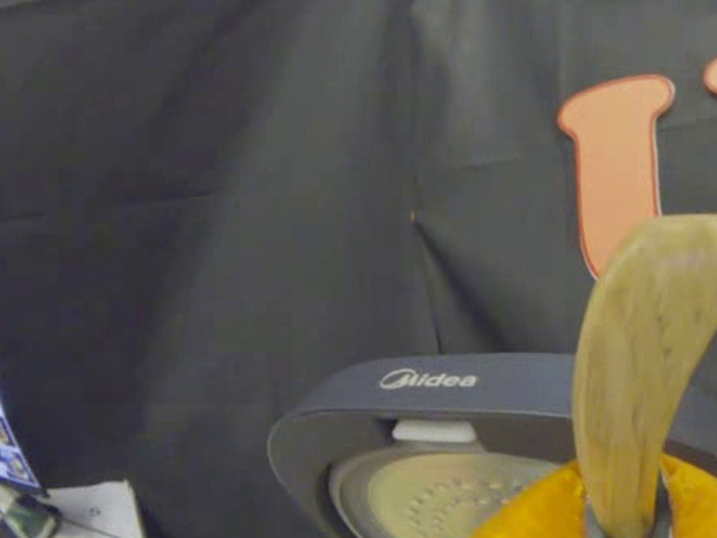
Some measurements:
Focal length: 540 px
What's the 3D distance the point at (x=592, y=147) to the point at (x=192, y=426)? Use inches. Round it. 35 inches or so.
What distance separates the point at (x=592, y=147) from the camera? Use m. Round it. 0.60 metres or so.
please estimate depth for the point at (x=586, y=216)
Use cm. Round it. I'd say 61 centimetres.
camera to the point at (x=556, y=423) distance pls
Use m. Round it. About 0.14 metres.
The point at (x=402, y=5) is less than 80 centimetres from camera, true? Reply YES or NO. NO
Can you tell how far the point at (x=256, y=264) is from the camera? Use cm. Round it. Depth: 88 centimetres.
